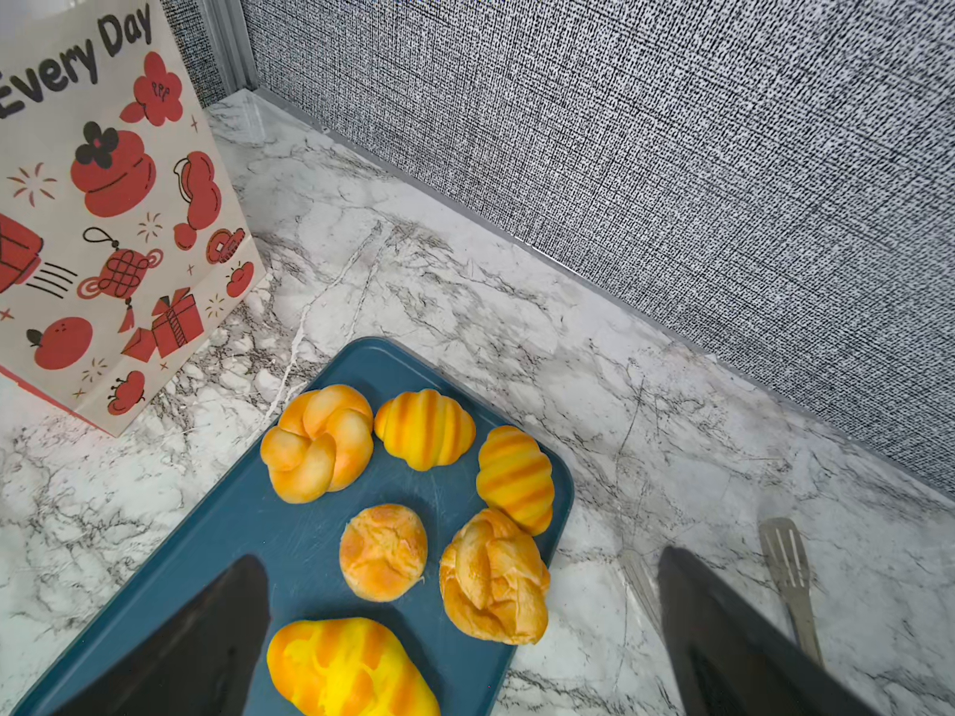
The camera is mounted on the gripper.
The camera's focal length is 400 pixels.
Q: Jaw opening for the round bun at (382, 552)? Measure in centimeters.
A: Approximately 6.7 cm.
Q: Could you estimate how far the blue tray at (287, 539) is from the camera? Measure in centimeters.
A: It's 33.4 cm away.
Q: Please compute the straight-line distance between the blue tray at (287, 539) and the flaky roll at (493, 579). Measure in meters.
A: Close to 0.171 m.
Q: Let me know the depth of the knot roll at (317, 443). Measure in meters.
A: Close to 0.344 m.
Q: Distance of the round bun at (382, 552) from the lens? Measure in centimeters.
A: I'd estimate 30.6 cm.
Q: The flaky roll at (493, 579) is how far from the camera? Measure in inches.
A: About 12.1 in.
